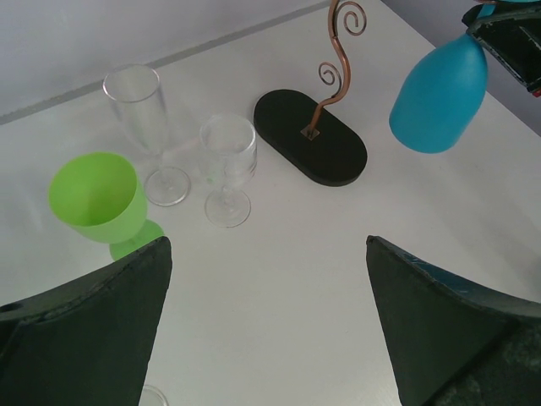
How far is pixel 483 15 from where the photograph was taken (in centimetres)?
25.7

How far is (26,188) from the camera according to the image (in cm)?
48.5

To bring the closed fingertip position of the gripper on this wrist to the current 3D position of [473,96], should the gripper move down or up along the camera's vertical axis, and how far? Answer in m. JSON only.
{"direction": "up", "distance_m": 0.114}

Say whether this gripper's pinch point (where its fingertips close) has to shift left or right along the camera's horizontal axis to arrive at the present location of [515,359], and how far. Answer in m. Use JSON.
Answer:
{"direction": "right", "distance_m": 0.046}

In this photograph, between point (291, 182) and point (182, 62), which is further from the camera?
point (182, 62)

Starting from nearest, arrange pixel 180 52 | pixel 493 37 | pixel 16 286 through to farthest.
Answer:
pixel 493 37
pixel 16 286
pixel 180 52

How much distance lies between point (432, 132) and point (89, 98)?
1.808 ft

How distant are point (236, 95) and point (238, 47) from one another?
0.129 m

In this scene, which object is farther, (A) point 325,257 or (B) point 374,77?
(B) point 374,77

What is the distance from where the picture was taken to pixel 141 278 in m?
0.114

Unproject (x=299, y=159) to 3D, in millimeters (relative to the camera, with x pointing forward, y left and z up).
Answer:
(540, -43, 72)

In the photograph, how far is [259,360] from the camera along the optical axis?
415 millimetres

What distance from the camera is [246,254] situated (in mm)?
475

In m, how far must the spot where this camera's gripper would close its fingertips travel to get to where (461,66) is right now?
0.247

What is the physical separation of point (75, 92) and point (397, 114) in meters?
0.550

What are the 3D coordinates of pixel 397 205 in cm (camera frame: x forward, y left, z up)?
(53.7, -20.4, -0.4)

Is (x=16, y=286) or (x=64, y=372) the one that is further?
(x=16, y=286)

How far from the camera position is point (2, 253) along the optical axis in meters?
0.440

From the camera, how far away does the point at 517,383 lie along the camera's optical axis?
6.2cm

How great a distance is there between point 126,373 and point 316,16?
0.807m

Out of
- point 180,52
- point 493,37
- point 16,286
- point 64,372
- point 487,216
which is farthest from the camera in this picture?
point 180,52

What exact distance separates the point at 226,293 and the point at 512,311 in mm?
412

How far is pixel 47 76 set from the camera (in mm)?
543

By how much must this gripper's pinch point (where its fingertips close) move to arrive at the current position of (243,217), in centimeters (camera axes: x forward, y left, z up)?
(35.0, 4.2, -0.3)

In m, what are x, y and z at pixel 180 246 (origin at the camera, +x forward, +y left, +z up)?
(0.470, 0.132, -0.062)

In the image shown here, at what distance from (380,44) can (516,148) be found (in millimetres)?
347

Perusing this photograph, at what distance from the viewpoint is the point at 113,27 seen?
545 millimetres
